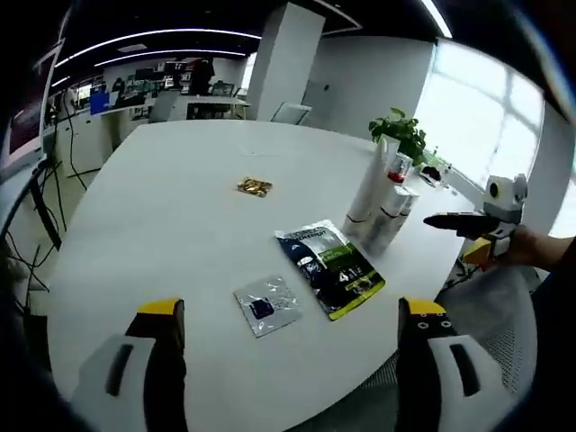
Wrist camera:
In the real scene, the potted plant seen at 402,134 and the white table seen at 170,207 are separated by 1063 mm, point to point.
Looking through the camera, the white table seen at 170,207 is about 289 mm away.
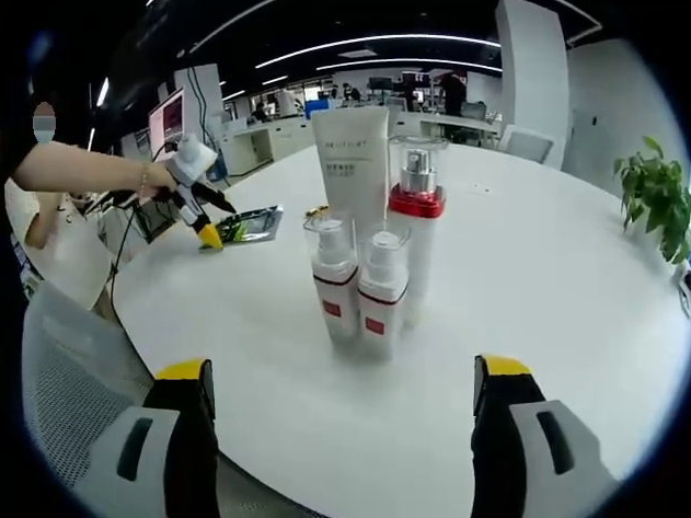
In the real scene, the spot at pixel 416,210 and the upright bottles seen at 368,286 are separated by 58 mm, point to point.
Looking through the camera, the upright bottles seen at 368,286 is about 141 mm away.
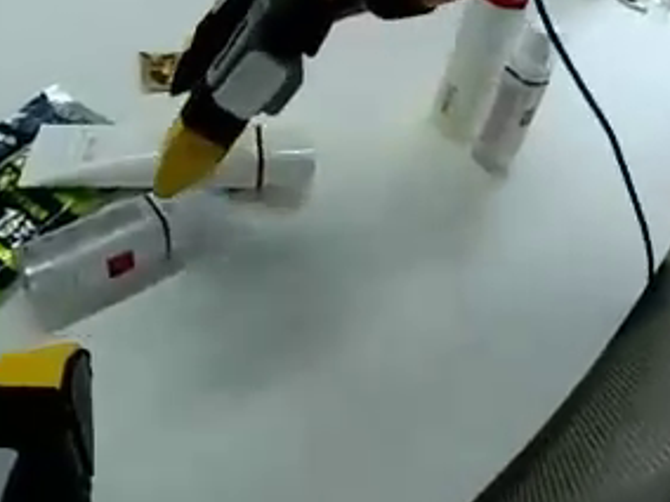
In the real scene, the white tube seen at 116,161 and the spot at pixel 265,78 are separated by 125 mm, point to point.
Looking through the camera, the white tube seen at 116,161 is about 280 mm away.
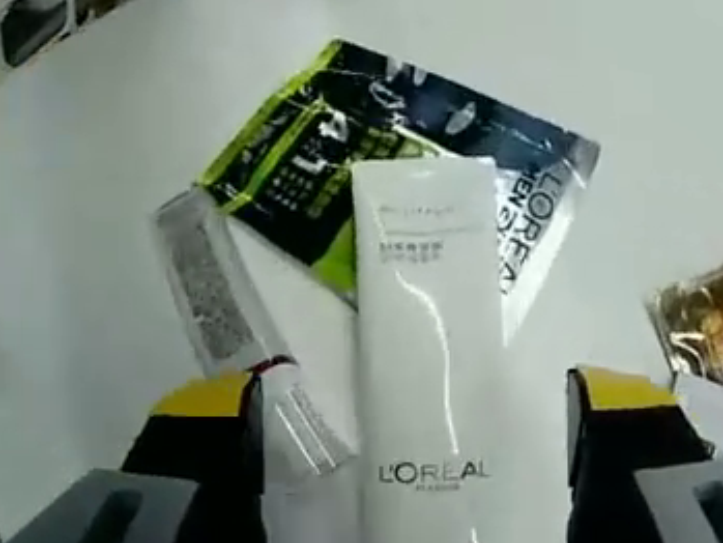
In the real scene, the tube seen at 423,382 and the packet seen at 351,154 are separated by 108 mm, point to point.
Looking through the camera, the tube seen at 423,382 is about 138 mm away.
